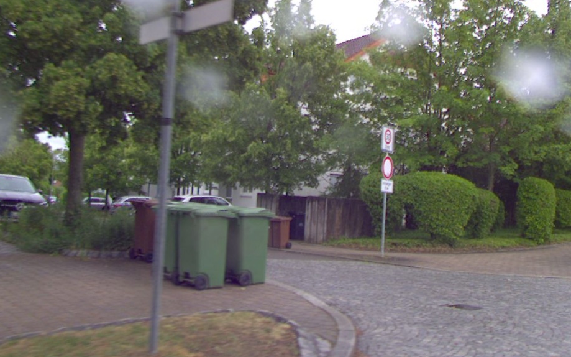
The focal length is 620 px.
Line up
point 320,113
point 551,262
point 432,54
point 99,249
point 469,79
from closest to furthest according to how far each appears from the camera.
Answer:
point 99,249 → point 551,262 → point 432,54 → point 469,79 → point 320,113

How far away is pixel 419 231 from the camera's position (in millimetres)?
21343

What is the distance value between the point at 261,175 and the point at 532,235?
9.65 meters

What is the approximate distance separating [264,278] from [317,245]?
1046 cm

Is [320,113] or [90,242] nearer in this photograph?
[90,242]

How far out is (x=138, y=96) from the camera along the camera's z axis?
9.67 metres

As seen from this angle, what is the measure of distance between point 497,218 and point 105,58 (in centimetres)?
1691

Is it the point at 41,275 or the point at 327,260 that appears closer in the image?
the point at 41,275

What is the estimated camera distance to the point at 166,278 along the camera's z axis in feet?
28.7

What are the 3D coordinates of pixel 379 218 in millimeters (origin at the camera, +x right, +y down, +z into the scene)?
(3101, 1279, 20396)

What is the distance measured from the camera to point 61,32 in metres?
9.47

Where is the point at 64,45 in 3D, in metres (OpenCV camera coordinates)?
(-3.41, -1.99, 9.56)

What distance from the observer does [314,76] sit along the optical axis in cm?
2392

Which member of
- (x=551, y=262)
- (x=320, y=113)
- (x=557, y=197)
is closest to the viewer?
(x=551, y=262)

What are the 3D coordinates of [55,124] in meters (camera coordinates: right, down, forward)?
(-3.52, -0.80, 9.46)

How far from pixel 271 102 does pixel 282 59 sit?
530 cm

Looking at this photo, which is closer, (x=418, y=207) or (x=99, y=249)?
(x=99, y=249)

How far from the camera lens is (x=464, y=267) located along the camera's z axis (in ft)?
45.9

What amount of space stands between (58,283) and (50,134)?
8.51 feet

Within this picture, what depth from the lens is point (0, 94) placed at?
9.46 metres

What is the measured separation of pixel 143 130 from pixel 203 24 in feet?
19.9

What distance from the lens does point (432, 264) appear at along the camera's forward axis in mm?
14538

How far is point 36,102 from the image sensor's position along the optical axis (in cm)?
910
